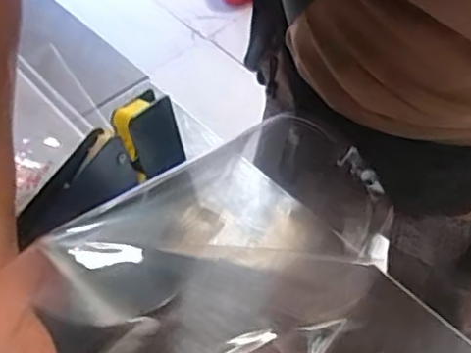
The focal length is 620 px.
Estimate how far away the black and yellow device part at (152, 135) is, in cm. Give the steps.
Endpoints: (133, 98), (169, 169)
Real size ≈ 5.8 cm
Size in the image = √((169 − 133)² + (169 − 98)²) = 80 px
Distance from the camera = focal length × real size / size in the image = 620 × 5.8 / 80 = 45.0 cm
